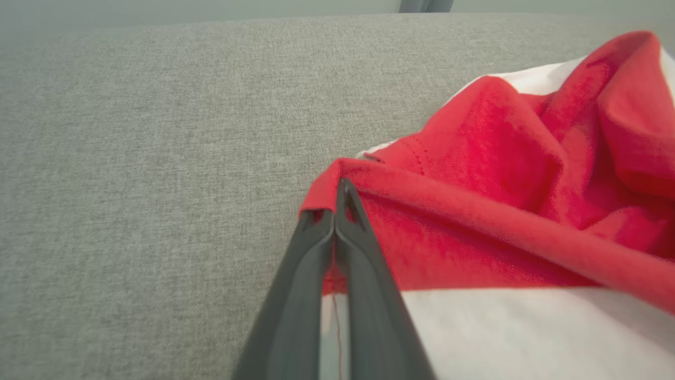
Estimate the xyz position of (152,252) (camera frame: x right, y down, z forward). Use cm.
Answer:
(-6.8, 2.3, 10.5)

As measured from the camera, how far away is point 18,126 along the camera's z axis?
12.5 centimetres

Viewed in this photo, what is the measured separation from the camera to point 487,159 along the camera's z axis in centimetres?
12.7

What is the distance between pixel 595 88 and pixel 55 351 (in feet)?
0.767

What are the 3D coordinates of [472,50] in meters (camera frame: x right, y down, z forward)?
(0.083, -0.085, 0.175)

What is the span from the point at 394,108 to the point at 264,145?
67 millimetres

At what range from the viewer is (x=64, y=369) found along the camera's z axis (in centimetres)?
8.7

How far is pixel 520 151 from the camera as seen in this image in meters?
0.123

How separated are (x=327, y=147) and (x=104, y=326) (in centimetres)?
10.5

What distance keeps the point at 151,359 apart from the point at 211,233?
43 millimetres

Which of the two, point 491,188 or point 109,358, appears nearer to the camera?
point 109,358

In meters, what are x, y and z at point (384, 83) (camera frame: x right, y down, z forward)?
(0.025, -0.057, 0.155)

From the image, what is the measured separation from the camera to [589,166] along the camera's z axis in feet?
0.399

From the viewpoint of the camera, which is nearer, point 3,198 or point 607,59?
point 3,198

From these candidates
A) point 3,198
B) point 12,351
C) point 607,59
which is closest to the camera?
point 12,351

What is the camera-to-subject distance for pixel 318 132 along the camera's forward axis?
0.443ft

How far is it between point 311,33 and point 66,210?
15.2cm

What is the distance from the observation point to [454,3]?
0.484 meters

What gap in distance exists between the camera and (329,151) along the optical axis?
0.429 ft

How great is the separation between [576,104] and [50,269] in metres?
0.224

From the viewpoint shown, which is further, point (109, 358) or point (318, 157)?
point (318, 157)

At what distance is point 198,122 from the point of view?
0.436 ft

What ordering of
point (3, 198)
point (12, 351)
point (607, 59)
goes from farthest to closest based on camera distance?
1. point (607, 59)
2. point (3, 198)
3. point (12, 351)
